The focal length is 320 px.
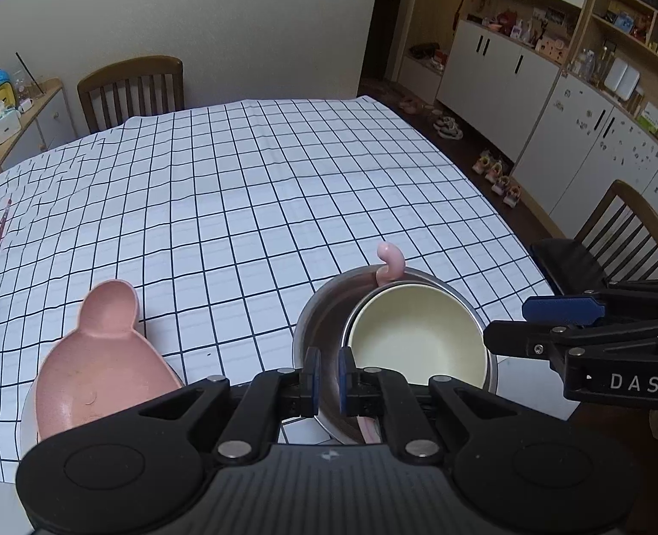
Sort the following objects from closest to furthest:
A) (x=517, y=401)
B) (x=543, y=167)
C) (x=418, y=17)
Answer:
1. (x=517, y=401)
2. (x=543, y=167)
3. (x=418, y=17)

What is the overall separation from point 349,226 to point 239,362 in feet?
0.734

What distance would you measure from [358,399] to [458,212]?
1.449ft

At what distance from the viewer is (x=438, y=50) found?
220.1 centimetres

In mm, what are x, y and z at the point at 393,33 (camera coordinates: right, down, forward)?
(624, -2268, 2453)

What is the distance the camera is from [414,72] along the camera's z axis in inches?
97.89

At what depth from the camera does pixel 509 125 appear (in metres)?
1.772

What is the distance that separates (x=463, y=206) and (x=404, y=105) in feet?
7.787

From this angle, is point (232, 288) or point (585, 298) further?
point (232, 288)

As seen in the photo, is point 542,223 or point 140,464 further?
point 542,223

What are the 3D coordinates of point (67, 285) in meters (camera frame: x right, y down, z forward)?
(-0.327, 0.019, 0.301)

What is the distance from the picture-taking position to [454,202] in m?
0.485

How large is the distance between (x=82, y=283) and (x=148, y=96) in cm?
100.7

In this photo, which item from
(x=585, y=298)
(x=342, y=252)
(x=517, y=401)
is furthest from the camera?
(x=342, y=252)

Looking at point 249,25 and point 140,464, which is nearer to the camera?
point 140,464

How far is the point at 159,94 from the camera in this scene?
950mm

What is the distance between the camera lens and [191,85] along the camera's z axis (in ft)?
3.386

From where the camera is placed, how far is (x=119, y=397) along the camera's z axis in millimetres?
221

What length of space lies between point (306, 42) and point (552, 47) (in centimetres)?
166.2

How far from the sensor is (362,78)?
9.145 feet

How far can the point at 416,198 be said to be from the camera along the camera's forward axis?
47.6cm

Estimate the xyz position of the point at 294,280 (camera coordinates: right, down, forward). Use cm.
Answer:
(-3.9, 1.5, 35.3)

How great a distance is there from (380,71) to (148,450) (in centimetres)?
344.4
